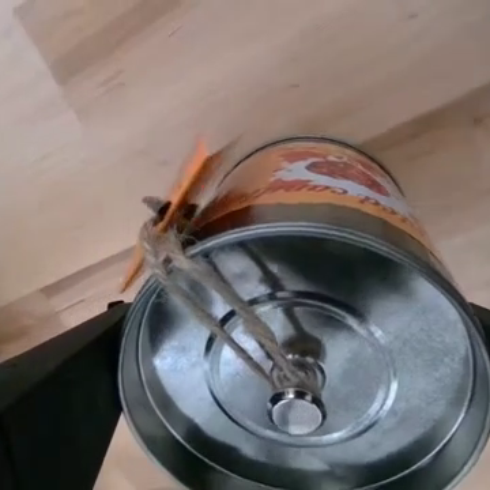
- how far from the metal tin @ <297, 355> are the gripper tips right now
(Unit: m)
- 0.023 m.
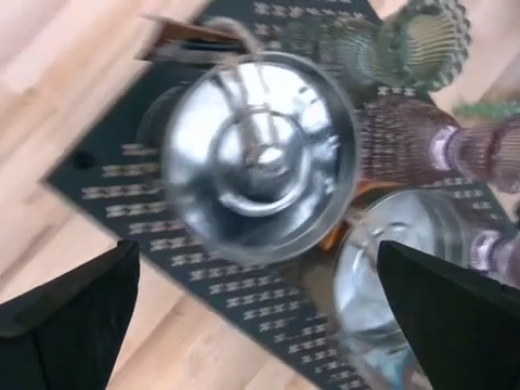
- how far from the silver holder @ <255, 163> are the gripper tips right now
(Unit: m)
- 0.040 m.
